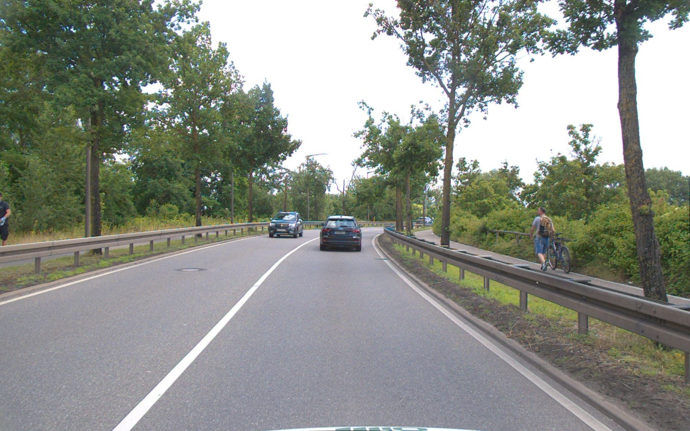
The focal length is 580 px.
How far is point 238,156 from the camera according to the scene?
40399 mm

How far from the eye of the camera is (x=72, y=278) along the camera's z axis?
41.8 ft

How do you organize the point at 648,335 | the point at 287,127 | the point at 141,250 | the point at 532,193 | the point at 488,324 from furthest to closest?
the point at 287,127 → the point at 532,193 → the point at 141,250 → the point at 488,324 → the point at 648,335

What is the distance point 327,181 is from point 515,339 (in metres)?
58.1

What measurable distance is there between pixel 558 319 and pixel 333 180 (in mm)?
60038

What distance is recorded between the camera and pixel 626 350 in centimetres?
620

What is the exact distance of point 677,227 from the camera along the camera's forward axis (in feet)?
37.9

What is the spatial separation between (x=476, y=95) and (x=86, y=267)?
39.1ft

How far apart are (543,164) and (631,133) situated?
1846 cm

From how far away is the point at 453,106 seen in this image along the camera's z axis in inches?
708

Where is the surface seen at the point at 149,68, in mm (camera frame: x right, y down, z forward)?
(-5993, -4088, 17268)

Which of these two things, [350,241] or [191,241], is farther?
[191,241]

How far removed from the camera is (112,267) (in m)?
15.1

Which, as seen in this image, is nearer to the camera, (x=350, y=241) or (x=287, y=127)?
(x=350, y=241)

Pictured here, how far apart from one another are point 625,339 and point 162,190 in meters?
53.8

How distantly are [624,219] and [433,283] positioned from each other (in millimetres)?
5072

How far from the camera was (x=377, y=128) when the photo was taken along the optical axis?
39231 mm

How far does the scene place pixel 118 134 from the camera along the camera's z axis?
17.8m

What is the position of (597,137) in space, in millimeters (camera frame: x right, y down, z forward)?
(9912, -2858, 23267)

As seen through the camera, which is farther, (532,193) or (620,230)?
(532,193)

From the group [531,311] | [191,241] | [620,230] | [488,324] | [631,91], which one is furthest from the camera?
[191,241]

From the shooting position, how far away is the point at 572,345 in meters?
6.25

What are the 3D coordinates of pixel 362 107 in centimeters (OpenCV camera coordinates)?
(86, -726, 4210)
